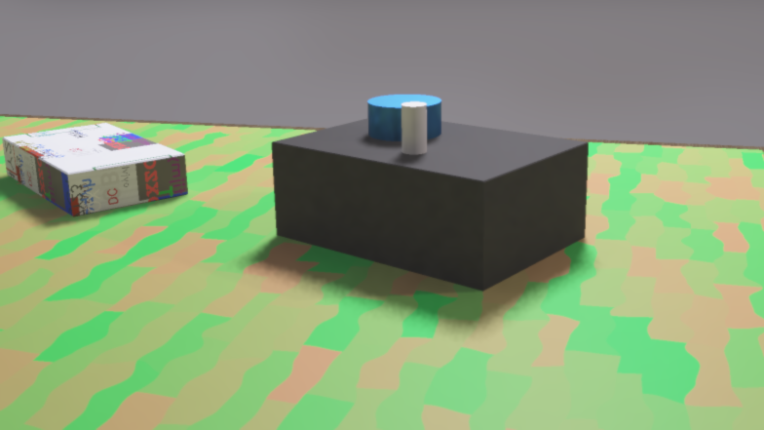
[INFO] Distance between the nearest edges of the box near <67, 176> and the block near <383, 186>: 101 millimetres
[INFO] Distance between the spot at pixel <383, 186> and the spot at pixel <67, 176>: 198 millimetres
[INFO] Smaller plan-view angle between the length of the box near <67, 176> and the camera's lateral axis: 53 degrees
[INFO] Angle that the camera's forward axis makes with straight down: 73 degrees
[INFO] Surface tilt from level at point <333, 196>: 90 degrees
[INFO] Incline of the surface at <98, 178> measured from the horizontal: 90 degrees
